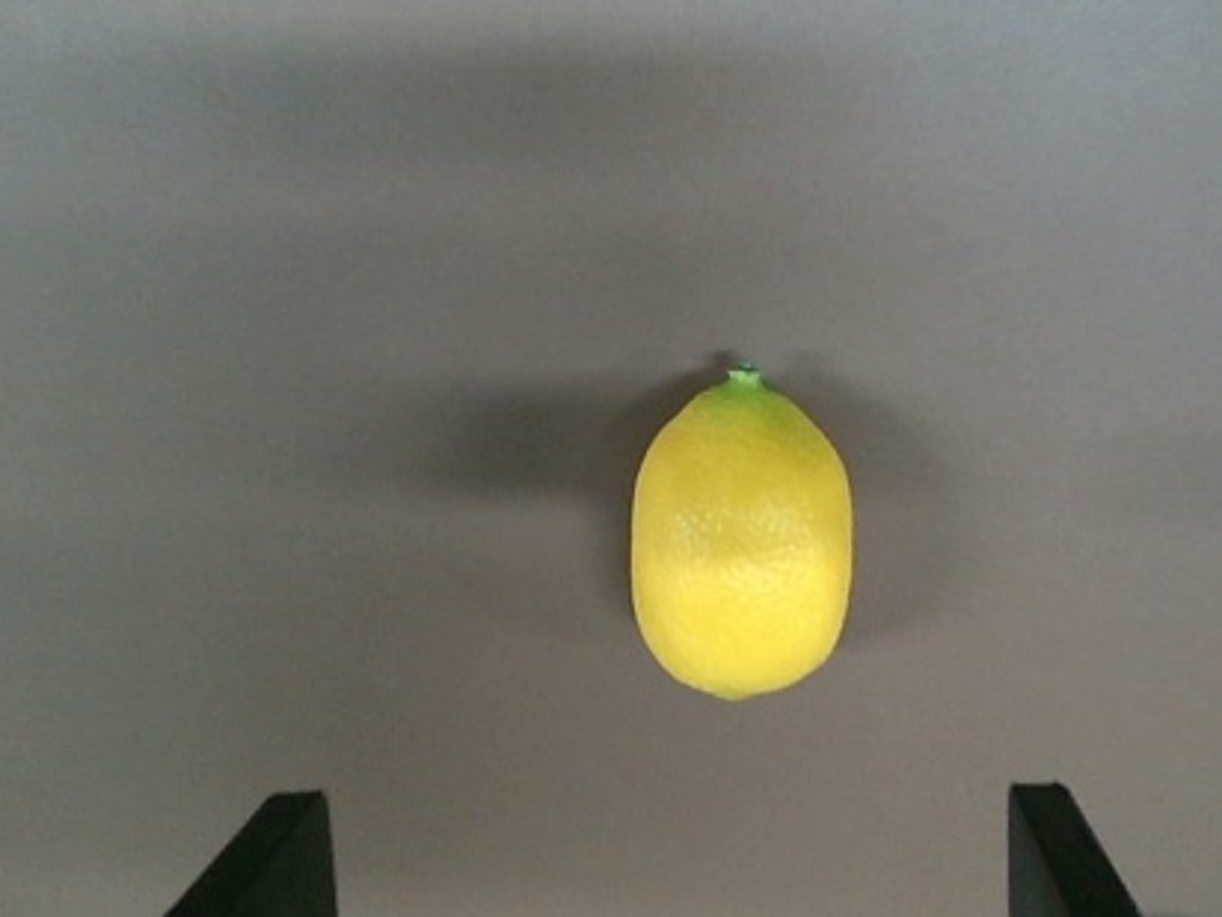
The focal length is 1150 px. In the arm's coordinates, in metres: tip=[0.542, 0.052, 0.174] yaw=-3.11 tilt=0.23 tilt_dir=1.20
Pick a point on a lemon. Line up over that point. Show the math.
Lemon: pixel (742, 538)
Where the gripper would land: (750, 438)
Offset right in the picture ~ -0.001 m
Offset up in the picture ~ -0.020 m
Picture right, in the arm's axes = (cos(yaw), sin(yaw)) = (cos(-3.11), sin(-3.11)) = (-1.000, -0.032)
Picture up, in the arm's axes = (-sin(yaw), cos(yaw)) = (0.032, -1.000)
Move = offset right * picture right + offset up * picture up = -0.001 * (-1.000, -0.032) + (-0.020) * (0.032, -1.000) = (0.000, 0.020) m
Target = tip + move = (0.542, 0.052) + (0.000, 0.020) = (0.542, 0.072) m
Length of the move = sqrt(0.000**2 + 0.020**2) = 0.02000 m
Lined up to begin with (within 0.02 m)? 0.02000 >= 0.02, so no
